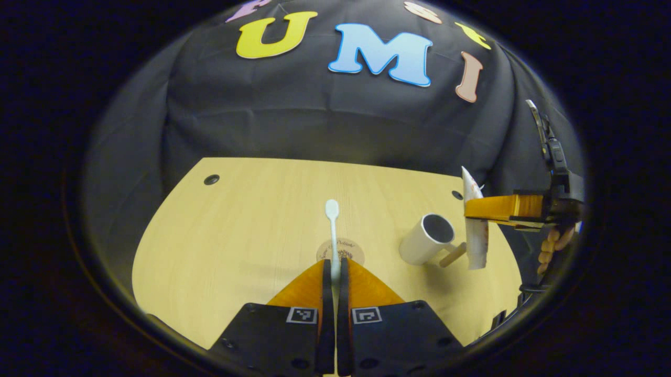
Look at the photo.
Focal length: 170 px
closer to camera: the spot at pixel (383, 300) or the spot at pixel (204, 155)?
The spot at pixel (383, 300).
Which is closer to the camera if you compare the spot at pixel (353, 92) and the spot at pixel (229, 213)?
The spot at pixel (229, 213).
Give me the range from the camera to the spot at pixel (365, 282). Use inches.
4.0 inches.
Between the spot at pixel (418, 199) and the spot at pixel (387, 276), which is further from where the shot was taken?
The spot at pixel (418, 199).
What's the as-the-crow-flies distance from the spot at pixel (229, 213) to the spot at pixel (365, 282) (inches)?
16.8 inches.
